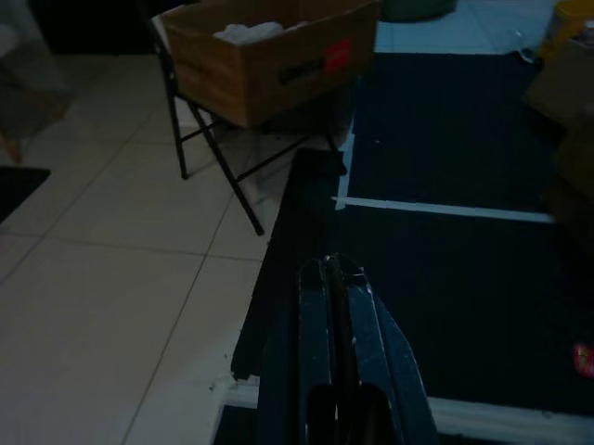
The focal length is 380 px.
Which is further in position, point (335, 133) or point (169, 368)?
point (335, 133)

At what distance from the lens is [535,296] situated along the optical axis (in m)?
0.984

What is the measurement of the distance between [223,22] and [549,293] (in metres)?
1.129

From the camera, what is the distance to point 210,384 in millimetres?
867

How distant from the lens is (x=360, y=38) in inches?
38.62

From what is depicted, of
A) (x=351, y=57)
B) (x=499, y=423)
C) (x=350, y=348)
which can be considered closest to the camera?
(x=350, y=348)

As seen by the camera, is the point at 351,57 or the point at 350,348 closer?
the point at 350,348

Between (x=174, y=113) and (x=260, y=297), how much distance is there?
2.024 ft

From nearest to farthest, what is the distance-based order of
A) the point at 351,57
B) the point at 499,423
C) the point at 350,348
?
the point at 350,348
the point at 499,423
the point at 351,57

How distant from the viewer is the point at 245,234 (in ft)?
3.916

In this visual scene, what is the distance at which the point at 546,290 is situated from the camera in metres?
0.995

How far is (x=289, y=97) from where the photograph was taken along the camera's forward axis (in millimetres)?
905

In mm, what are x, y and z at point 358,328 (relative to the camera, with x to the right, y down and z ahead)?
(11, 21, 72)

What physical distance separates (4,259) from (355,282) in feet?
4.679

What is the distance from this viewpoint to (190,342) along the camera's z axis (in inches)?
37.05

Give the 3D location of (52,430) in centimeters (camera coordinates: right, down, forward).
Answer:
(-55.0, 46.2, 82.6)

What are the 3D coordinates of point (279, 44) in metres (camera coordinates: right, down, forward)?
(-0.050, -0.378, 0.812)

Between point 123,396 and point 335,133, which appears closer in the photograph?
point 123,396

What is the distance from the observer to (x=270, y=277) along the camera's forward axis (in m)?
1.058

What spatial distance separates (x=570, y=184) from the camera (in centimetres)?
106.5

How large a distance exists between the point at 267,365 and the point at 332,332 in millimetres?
15

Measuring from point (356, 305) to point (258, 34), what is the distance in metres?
1.009

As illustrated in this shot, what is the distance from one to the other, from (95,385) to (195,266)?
38.1cm
